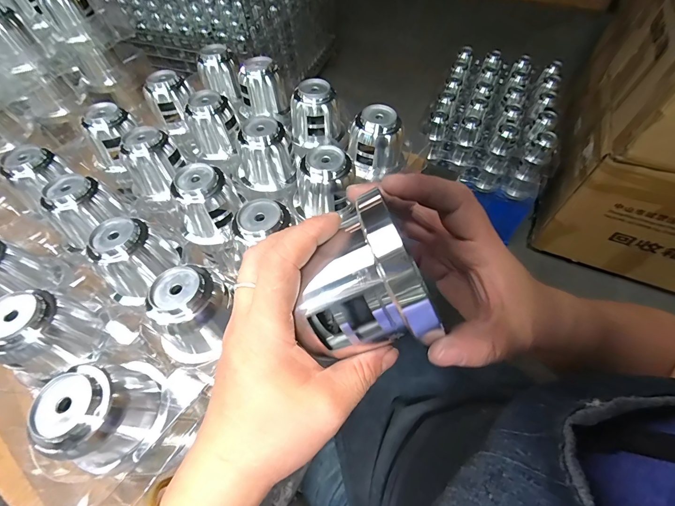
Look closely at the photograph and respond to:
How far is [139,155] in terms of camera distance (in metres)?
0.41

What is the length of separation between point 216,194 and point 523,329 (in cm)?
33.4

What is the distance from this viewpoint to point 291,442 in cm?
14.1

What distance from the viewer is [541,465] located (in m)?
0.18

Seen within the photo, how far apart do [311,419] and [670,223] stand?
1.39m

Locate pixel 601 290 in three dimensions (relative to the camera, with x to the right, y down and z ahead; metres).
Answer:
(1.160, 0.164, 1.404)

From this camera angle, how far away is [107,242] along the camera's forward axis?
0.32 meters

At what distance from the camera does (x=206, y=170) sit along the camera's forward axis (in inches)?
14.47

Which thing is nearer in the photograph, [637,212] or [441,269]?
[441,269]

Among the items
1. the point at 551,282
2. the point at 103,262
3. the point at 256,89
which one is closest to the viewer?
the point at 103,262

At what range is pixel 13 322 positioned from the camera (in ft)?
0.91

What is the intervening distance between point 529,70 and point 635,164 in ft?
1.96

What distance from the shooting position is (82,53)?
588 mm

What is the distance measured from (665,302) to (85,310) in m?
1.95

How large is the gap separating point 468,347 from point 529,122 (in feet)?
4.42

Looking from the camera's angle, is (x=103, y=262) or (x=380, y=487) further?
(x=380, y=487)

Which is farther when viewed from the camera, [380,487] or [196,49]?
[196,49]

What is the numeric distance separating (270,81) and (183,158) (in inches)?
7.51

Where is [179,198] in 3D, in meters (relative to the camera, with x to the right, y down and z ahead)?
(-0.176, -0.061, 0.356)

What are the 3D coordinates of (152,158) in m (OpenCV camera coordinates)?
(-0.241, -0.123, 0.416)

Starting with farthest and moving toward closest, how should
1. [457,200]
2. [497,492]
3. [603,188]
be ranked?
1. [603,188]
2. [497,492]
3. [457,200]

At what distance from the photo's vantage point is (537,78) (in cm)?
131.7

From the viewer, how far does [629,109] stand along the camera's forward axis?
969mm
